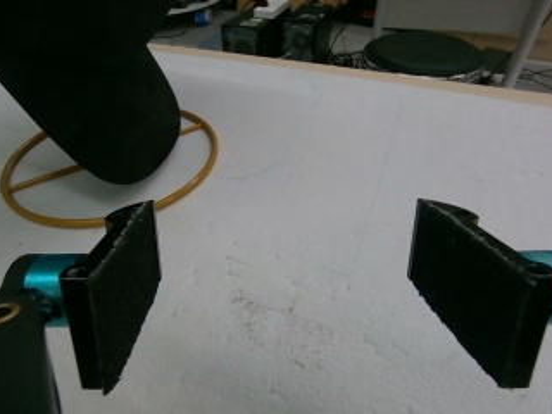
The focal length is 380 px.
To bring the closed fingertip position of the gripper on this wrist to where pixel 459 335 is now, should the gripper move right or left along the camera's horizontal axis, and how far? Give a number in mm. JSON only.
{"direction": "right", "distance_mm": 42}

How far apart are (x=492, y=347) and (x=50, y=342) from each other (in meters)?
0.17

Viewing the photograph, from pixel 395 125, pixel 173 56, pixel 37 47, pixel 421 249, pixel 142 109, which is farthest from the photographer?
pixel 173 56

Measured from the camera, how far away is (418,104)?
342 millimetres

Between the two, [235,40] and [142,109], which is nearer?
[142,109]

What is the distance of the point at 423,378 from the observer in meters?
0.16

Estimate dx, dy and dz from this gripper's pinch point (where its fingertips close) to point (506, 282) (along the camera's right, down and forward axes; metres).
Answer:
(0.043, 0.005, -0.040)

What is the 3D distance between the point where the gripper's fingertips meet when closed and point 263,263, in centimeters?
9.1

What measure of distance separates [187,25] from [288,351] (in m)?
2.64

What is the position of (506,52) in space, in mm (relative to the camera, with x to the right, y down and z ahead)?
(1032, -696, 1768)

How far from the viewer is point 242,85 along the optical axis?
0.37 meters

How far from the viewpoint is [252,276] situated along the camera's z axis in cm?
19.4

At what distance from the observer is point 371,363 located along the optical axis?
162mm

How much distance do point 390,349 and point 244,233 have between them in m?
0.10

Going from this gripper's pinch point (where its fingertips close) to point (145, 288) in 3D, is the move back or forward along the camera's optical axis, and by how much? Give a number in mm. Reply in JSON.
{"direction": "back", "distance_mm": 23}

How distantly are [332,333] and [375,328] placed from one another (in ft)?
0.07

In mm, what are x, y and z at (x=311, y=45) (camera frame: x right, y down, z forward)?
(145, -677, 1587)

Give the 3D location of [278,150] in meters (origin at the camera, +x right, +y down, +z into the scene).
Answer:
(0.001, -0.042, 0.282)

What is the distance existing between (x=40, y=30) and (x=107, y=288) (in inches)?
5.46

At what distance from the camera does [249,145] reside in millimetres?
287

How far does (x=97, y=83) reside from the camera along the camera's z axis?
0.601ft

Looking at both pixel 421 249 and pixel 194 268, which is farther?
pixel 194 268

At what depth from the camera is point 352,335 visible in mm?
171

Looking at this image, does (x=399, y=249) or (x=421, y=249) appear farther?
(x=399, y=249)

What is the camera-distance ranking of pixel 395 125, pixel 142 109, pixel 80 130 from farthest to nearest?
pixel 395 125 > pixel 142 109 > pixel 80 130

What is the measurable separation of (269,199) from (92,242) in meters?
0.11

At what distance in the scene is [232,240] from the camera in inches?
8.37
